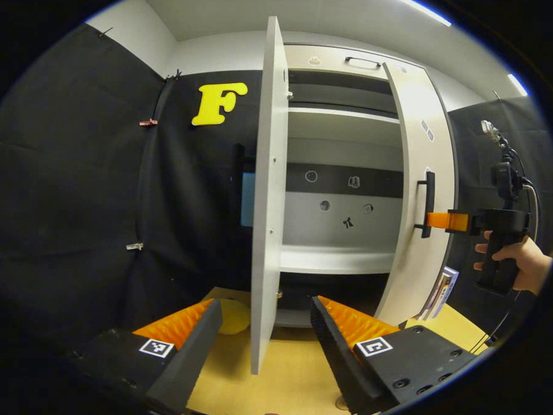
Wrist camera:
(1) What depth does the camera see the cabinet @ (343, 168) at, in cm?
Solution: Approximately 72.2 centimeters
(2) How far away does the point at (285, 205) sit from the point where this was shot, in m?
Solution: Approximately 0.751 meters
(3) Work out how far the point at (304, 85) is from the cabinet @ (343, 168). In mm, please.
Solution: Approximately 378 millimeters
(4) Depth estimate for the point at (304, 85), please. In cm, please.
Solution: Approximately 54.8 centimeters
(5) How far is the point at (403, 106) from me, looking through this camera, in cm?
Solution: Approximately 37.8 centimeters
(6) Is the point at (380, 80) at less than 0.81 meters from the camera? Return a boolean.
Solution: True
